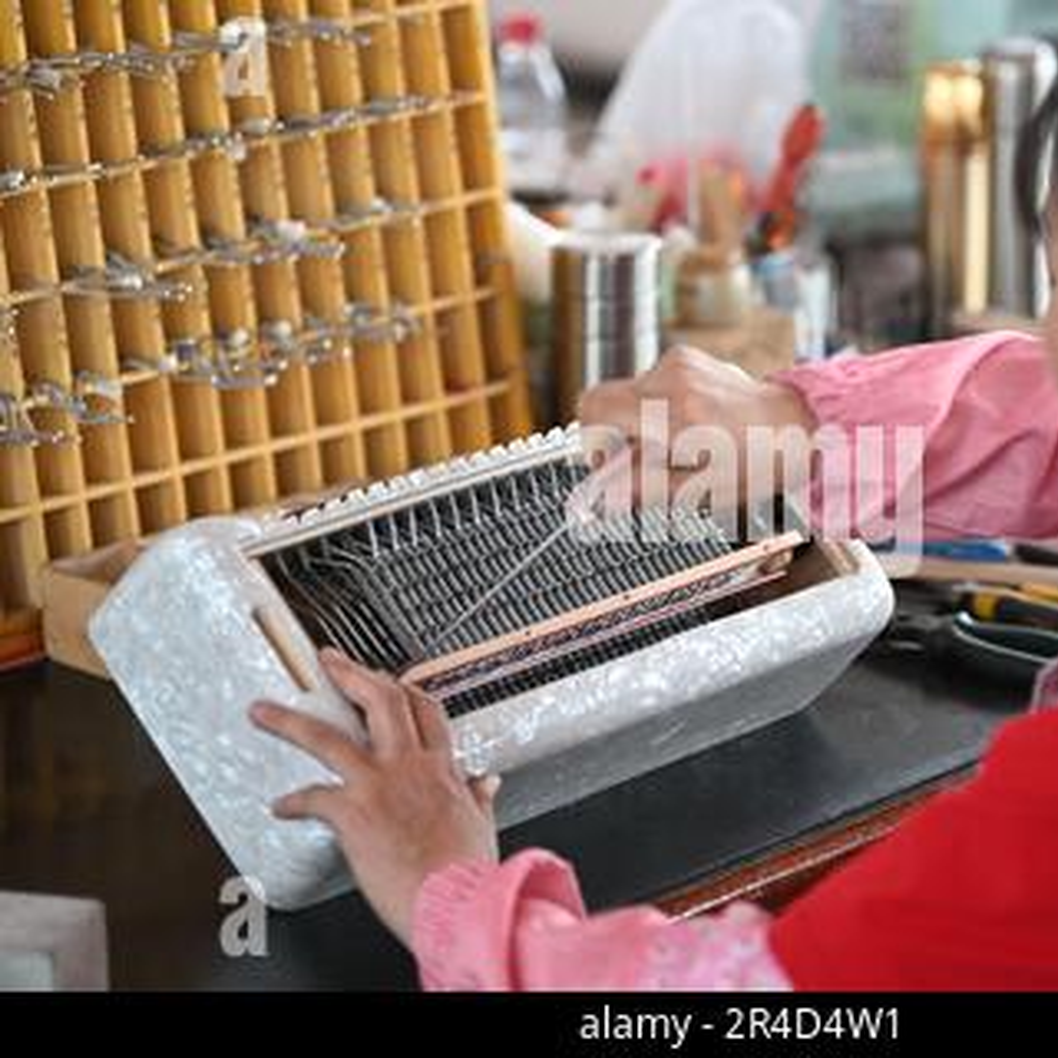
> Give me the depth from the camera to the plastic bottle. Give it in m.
3.06 meters
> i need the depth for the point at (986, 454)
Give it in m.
1.89 meters
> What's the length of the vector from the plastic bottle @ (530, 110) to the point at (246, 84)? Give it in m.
1.04 meters
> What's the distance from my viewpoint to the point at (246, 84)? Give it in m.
2.03 meters
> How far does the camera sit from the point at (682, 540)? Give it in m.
1.87 meters
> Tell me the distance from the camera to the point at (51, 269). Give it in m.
1.96 meters
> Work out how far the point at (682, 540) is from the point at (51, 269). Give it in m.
0.39 meters
